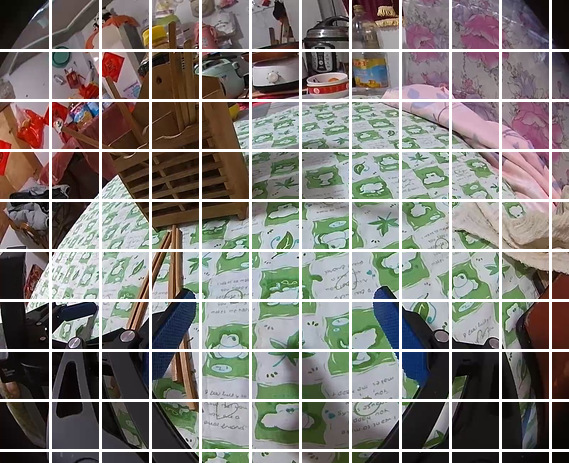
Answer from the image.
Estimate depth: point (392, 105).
Relative to the camera, point (392, 105) sits at a depth of 389 millimeters.
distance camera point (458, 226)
In camera coordinates, point (458, 226) has a depth of 159 millimeters.
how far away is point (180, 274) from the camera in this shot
Looking through the camera, point (180, 274) is about 203 millimeters away.
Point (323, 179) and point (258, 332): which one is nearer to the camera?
Of point (323, 179) and point (258, 332), the shallower in depth is point (258, 332).
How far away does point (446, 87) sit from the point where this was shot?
The distance between the lens and point (446, 87) is 316 millimeters.
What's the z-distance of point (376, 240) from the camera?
In camera coordinates, point (376, 240) has a depth of 178 millimeters.
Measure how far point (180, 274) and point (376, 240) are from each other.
Straight-line distance, point (180, 274) to point (376, 240): 192 millimeters.
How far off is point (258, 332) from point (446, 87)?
The distance of point (446, 87) from point (258, 332) is about 578 millimeters.
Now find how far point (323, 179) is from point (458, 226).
As the crow flies, point (458, 226) to point (323, 179) is 162 millimeters.
